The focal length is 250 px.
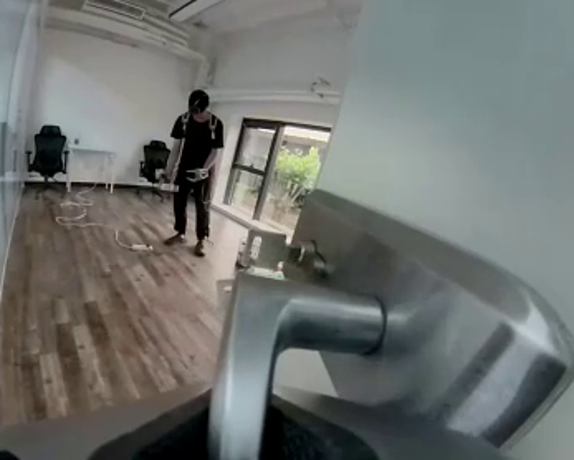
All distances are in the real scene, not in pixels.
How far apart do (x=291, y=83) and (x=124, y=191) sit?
11.986 feet

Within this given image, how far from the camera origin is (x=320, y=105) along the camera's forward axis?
366.0 centimetres

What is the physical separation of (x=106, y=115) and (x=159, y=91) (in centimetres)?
119.4

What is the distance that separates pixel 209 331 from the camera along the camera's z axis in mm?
1554

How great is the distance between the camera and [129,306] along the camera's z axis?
1469 mm

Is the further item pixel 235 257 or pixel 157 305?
pixel 235 257

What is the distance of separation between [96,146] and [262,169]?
3230 millimetres

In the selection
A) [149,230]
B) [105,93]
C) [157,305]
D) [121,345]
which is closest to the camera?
[121,345]

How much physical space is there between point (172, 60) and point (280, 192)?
361.4 cm

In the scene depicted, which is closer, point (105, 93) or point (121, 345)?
point (121, 345)

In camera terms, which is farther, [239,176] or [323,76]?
[239,176]

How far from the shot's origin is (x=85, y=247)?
6.471 feet

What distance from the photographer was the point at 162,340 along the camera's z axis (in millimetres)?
1316

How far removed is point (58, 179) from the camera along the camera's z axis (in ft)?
10.91

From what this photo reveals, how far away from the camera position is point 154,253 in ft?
7.67

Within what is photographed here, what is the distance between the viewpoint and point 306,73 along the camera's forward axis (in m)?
3.41

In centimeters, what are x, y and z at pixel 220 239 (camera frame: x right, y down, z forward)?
(-90.9, 11.8, 335.7)

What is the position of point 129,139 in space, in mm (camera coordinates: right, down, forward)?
(-3042, -1900, 4252)

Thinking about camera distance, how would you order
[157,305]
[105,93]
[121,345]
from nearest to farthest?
[121,345] < [157,305] < [105,93]

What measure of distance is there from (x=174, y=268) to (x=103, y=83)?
413.4 cm

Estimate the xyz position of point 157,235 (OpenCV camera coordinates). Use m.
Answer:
(-1.584, 0.049, 2.808)

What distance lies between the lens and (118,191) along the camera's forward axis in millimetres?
4217

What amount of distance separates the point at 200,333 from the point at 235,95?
4035 mm
